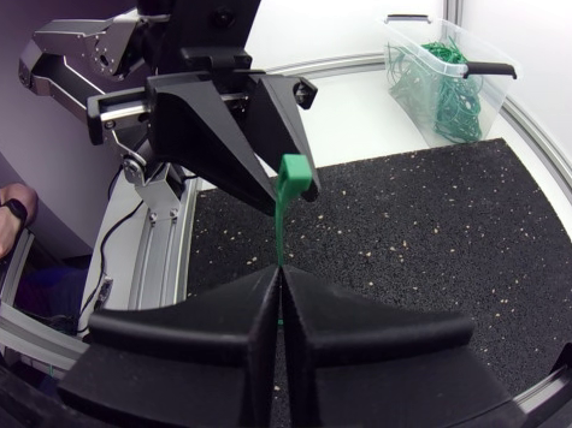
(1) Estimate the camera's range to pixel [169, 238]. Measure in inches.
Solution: 14.7
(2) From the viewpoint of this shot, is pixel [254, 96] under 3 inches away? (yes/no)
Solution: No
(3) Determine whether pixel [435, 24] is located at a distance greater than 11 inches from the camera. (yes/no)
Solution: Yes
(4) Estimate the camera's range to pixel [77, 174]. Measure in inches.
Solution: 46.7
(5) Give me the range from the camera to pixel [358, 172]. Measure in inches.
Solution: 16.2
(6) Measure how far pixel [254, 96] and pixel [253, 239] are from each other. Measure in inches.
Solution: 9.5
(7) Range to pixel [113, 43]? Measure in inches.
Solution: 6.7
